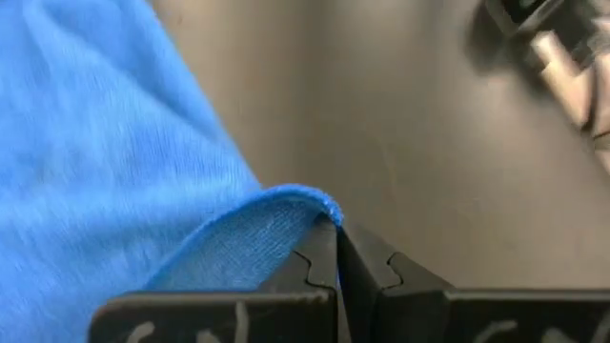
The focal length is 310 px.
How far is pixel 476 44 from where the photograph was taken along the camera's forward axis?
0.213 meters

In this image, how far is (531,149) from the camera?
0.181m

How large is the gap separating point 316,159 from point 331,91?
0.046 m

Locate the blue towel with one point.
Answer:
(319,206)

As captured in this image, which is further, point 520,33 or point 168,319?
point 520,33

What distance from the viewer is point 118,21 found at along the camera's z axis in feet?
0.567

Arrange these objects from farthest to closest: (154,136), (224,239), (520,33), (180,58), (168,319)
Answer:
1. (520,33)
2. (180,58)
3. (154,136)
4. (224,239)
5. (168,319)

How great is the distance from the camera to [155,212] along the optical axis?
0.451ft

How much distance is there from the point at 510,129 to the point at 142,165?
207 mm

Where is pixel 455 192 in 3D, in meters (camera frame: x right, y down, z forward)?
(0.079, 0.010, 0.164)

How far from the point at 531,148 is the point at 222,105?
0.597ft

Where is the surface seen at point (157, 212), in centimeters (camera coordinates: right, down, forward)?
(-6.7, 1.7, 13.7)

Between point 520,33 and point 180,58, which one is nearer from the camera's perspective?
point 180,58

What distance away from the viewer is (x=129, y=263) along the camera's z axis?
0.432 ft

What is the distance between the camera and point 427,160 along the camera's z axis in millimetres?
170

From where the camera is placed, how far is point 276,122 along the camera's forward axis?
171 mm

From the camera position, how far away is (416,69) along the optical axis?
197mm

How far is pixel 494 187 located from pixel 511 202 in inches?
0.46
